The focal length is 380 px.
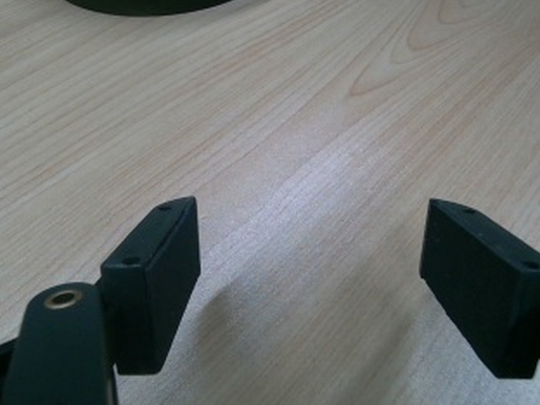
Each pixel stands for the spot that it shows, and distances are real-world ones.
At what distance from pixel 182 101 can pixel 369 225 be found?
0.094m

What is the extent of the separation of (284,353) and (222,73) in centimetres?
12.4

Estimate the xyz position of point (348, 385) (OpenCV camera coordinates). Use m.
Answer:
(0.021, 0.048, 0.099)

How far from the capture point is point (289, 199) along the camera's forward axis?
132mm

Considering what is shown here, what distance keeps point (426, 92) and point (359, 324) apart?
0.354ft

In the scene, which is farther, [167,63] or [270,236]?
[167,63]

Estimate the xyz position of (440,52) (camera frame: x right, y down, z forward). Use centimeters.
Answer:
(8.1, -7.1, 17.7)

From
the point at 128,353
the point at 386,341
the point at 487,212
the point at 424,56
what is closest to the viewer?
the point at 128,353

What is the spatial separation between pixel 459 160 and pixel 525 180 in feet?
0.078

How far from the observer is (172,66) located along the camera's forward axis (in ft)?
0.571

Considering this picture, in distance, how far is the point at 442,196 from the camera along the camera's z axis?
0.132 meters

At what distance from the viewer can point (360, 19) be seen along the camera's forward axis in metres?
0.194

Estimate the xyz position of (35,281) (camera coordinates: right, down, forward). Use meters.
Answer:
(-0.073, 0.024, 0.117)

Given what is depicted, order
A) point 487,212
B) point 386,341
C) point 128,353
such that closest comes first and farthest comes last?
point 128,353 → point 386,341 → point 487,212

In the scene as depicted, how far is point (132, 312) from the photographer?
0.221 feet

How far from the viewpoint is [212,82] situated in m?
0.168

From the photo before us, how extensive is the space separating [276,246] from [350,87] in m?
0.084

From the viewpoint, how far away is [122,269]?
66 millimetres

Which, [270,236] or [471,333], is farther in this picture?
[270,236]

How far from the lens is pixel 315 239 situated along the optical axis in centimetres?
12.3

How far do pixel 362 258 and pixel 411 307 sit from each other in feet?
0.066

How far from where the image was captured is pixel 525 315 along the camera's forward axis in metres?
0.066
